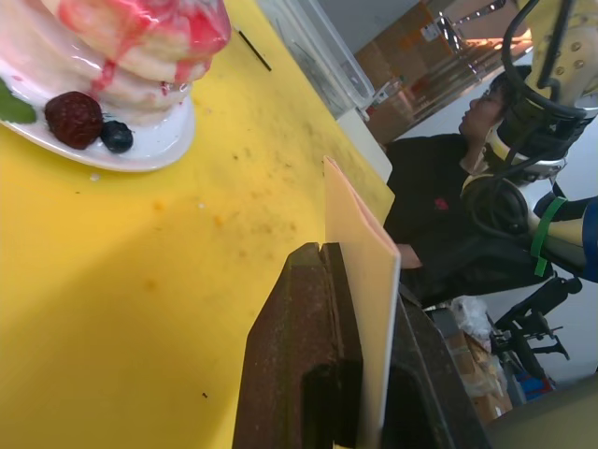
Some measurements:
Compute the norm of the vector from the point at x=270, y=244 to the point at x=93, y=310. In centimetres, please. Return JSON.
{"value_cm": 11.6}
What distance separates the point at x=140, y=301 from the camera? In centimetres, please. Return JSON.
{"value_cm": 14.1}
Based on this photo, what's the distance between the point at x=333, y=149 and the point at x=315, y=319? In centimetres, please. Return JSON.
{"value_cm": 36.1}
Which is further into the scene, the point at x=315, y=319 or the point at x=24, y=23? Return JSON.
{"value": "point at x=24, y=23"}
Measure the point at x=140, y=301 to the point at x=566, y=248, straight line. In centimetres, please. Return JSON.
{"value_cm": 35.5}
Who's closer to the camera, the point at x=566, y=248 or the point at x=270, y=244? Return JSON.
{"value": "point at x=270, y=244"}
What depth does the camera see the point at x=333, y=149 at? In centimetres, please. Return JSON.
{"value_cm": 40.7}
